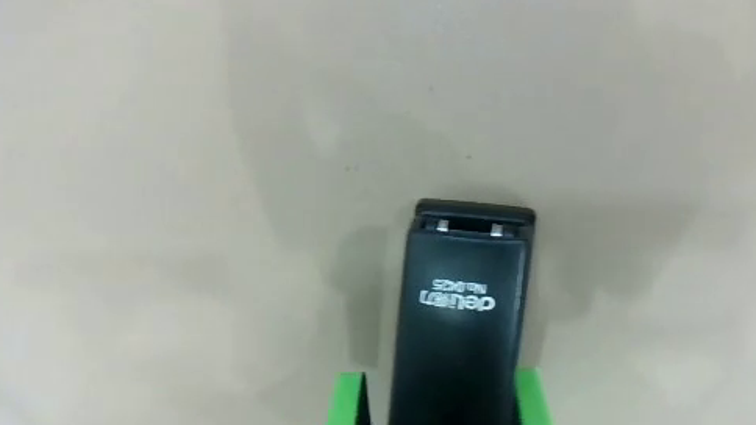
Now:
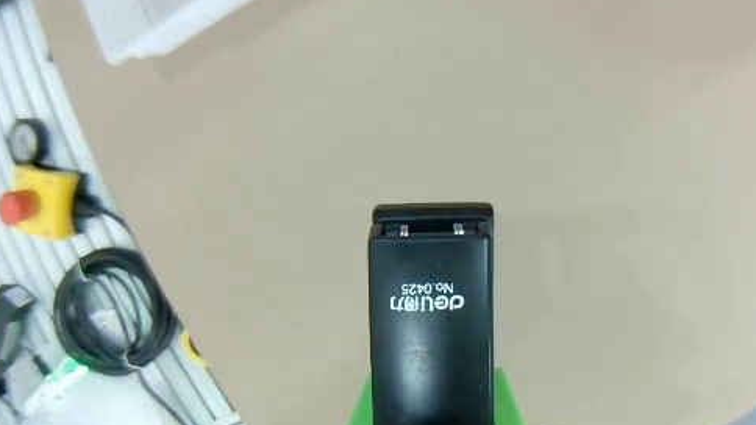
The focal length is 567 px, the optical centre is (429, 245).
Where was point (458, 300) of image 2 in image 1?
moved
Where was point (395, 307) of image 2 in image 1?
moved
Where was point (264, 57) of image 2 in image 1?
out of view
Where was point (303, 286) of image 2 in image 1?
[24, 178]
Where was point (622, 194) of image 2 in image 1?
out of view
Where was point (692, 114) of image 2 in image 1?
out of view
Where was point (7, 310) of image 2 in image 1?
out of view
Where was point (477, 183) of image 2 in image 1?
[421, 44]
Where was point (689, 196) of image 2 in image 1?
out of view
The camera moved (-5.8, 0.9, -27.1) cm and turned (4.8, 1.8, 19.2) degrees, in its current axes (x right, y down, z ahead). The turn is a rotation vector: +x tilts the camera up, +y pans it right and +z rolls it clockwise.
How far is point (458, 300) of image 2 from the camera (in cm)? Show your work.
Same point in image 1: it moved, so can't triangulate
Depth by eye ≈ 11.5 cm
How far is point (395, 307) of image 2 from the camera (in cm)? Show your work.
Same point in image 1: it moved, so can't triangulate
Depth by eye ≈ 11.5 cm
